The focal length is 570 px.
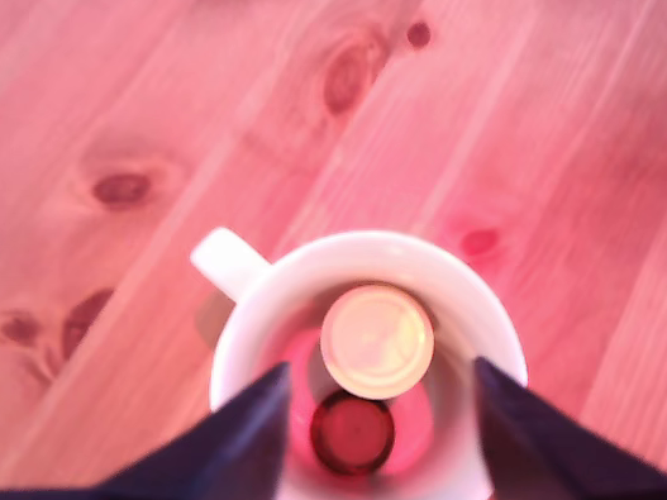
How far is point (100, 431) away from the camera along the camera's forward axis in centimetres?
22.3

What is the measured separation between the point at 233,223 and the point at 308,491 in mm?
121

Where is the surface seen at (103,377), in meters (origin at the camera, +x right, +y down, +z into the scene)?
(-0.090, 0.050, 0.228)

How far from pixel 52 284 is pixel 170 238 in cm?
4.9

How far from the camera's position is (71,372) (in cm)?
22.8

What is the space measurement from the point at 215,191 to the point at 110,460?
0.113 m

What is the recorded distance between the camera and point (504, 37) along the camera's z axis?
0.867 feet

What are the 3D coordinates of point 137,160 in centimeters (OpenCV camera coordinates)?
(-8.4, -3.9, 25.0)

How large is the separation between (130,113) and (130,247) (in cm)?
6.1

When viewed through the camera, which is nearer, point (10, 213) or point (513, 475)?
point (513, 475)

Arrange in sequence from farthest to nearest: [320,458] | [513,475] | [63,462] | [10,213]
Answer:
[10,213]
[63,462]
[320,458]
[513,475]

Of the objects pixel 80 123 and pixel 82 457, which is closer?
pixel 82 457

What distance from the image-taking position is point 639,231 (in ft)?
0.790

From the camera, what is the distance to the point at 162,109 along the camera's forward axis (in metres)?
0.256

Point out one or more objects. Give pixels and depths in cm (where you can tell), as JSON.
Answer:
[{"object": "dark brown capsule", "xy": [351, 433], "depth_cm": 17.9}, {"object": "cream-white capsule", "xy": [377, 341]}]

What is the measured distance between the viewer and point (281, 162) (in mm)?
249

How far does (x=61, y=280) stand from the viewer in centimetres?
23.7

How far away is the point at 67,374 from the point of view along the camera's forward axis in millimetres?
228
